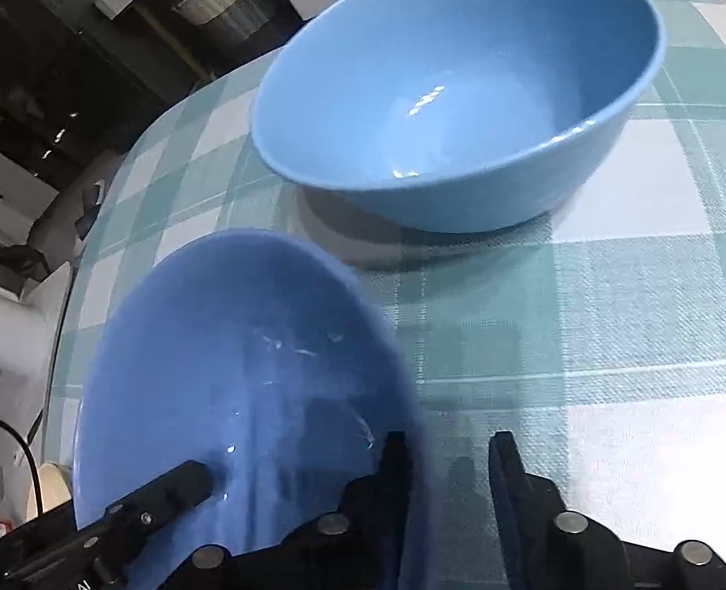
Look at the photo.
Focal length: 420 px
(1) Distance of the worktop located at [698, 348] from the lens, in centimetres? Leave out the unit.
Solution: 12.3
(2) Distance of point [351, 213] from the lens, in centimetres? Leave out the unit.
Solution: 23.2
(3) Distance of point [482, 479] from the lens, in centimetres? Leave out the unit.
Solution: 14.6
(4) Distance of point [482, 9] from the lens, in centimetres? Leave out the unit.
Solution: 17.9
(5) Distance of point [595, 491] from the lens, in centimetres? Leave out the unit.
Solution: 12.4
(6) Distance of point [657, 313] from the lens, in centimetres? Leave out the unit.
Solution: 13.7
